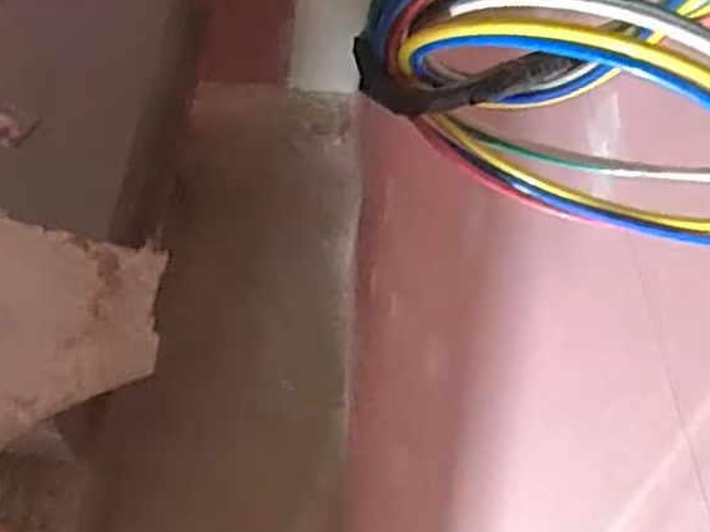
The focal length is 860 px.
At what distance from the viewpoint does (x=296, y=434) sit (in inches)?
69.04

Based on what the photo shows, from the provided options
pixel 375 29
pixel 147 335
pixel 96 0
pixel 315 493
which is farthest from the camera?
pixel 96 0

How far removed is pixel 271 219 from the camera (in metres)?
2.257

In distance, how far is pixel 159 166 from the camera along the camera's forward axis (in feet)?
7.509

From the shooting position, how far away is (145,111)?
2239 mm

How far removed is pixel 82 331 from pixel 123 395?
0.650 metres

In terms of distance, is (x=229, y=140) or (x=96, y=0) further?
(x=229, y=140)

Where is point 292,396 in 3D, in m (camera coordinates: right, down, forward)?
(-0.141, 0.269, 1.819)

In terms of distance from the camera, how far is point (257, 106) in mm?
2258

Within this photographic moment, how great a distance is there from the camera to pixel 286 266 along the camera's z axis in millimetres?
2175

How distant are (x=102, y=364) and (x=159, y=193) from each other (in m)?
1.154

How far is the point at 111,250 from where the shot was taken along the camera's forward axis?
129.5 cm

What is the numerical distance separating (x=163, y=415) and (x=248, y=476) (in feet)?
0.819

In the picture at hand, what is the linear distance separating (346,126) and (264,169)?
0.248 m

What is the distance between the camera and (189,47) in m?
2.102

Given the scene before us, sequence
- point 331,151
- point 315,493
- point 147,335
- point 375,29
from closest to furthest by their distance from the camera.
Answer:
point 375,29 → point 147,335 → point 315,493 → point 331,151

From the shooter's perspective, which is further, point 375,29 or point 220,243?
point 220,243

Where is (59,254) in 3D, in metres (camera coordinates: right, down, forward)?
(-0.454, -0.019, 1.271)

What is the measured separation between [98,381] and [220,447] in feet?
2.055

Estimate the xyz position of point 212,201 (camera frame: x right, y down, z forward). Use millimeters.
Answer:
(-397, -177, 2280)

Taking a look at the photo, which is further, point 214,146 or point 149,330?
point 214,146

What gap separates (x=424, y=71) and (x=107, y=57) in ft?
6.883

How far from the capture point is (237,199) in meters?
2.277
